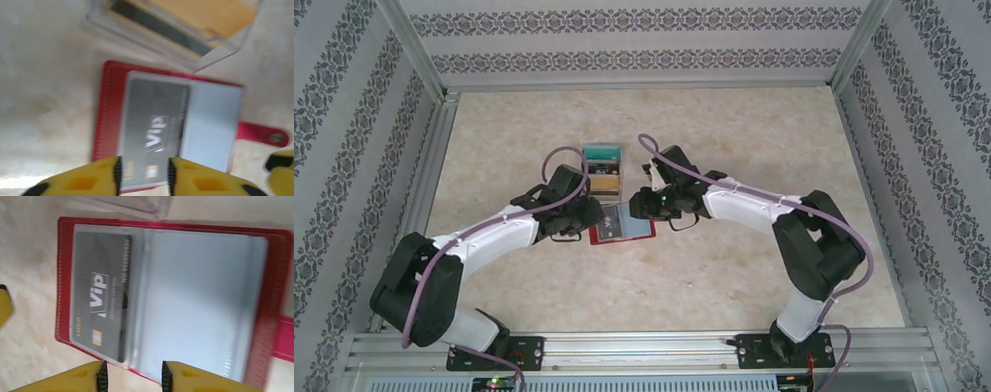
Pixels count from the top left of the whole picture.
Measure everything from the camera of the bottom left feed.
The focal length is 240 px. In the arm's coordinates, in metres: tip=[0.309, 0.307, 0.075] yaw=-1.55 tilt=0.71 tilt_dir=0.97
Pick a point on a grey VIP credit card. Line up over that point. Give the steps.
Grey VIP credit card: pixel (101, 295)
Spot straight below the gripper: (189, 339)
Offset right in the picture: about -0.065 m
Offset up in the picture: about 0.021 m
Picture right, in the arm's axes = (cos(yaw), sin(yaw)) = (cos(-1.55), sin(-1.55)) = (0.021, -1.000)
Picture up, in the arm's axes = (-sin(yaw), cos(yaw)) = (1.000, 0.021)
Move = offset right * picture right + offset up * picture up = -0.065 * (0.021, -1.000) + 0.021 * (1.000, 0.021) = (0.020, 0.065) m
Goal = tip + move = (0.309, 0.307) + (0.020, 0.065) = (0.329, 0.372) m
Length of the move = sqrt(0.020^2 + 0.065^2) = 0.068 m
Lined up before the move (within 0.02 m)? 0.068 >= 0.02, so no
